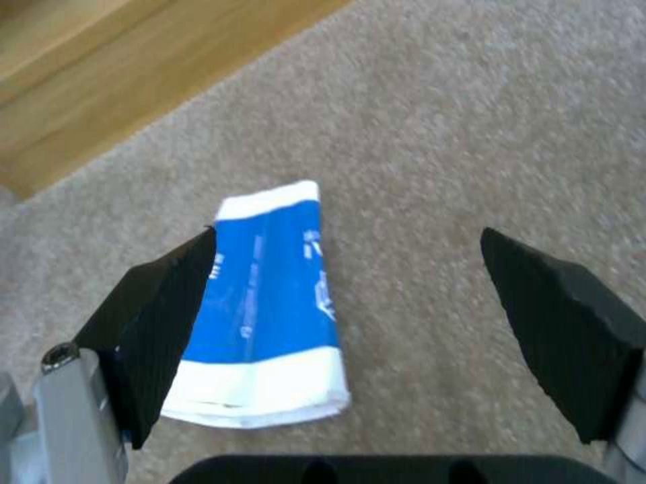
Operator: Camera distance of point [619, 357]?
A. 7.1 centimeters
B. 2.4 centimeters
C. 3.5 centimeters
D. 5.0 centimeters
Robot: A. 7.1 centimeters
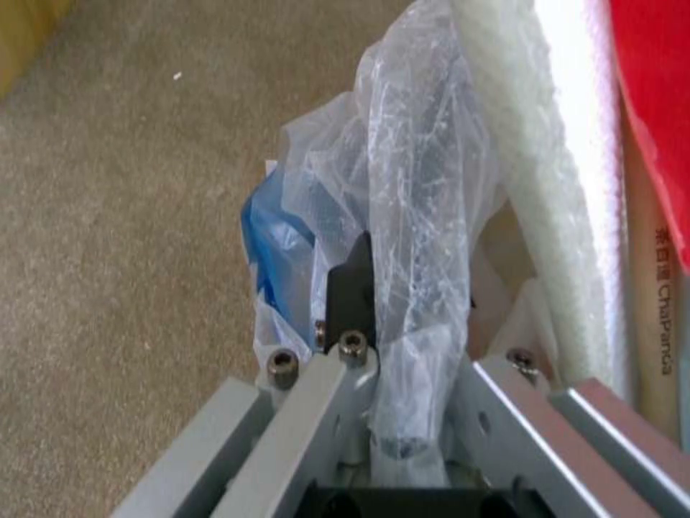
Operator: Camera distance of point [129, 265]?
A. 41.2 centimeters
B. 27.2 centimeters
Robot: A. 41.2 centimeters
